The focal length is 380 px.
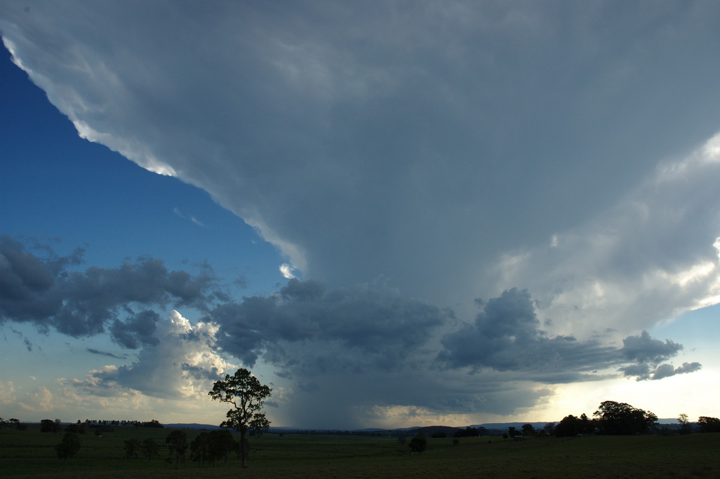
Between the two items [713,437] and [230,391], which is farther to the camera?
[713,437]

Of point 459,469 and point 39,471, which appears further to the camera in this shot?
point 39,471

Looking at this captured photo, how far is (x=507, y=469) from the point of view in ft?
147

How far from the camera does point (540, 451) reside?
77688 millimetres

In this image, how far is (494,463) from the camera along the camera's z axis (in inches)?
2109

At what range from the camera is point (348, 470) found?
47.7m

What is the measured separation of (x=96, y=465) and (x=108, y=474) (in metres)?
46.3

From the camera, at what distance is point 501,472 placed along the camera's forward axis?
42906mm

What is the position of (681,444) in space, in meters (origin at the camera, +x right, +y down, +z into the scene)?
(61.66, 39.32, 72.38)

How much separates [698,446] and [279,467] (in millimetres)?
70735

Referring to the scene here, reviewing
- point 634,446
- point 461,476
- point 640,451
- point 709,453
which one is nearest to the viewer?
point 461,476

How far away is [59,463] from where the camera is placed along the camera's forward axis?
78.8 metres

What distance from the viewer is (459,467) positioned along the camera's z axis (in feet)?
165

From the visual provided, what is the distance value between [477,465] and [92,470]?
50.1 m

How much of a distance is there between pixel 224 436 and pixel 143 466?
691 inches

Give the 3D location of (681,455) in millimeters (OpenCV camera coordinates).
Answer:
(45284, 30401, 53156)

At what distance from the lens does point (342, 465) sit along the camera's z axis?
190 ft

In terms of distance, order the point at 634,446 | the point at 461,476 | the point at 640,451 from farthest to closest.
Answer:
the point at 634,446 > the point at 640,451 > the point at 461,476

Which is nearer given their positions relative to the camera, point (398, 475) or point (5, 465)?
point (398, 475)

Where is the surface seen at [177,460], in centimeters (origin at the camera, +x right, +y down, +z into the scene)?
(-3830, 4622, 7906)

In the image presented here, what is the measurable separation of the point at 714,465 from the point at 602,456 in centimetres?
1687

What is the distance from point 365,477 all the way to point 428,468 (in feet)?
41.3

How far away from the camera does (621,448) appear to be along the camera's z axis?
76.6 m
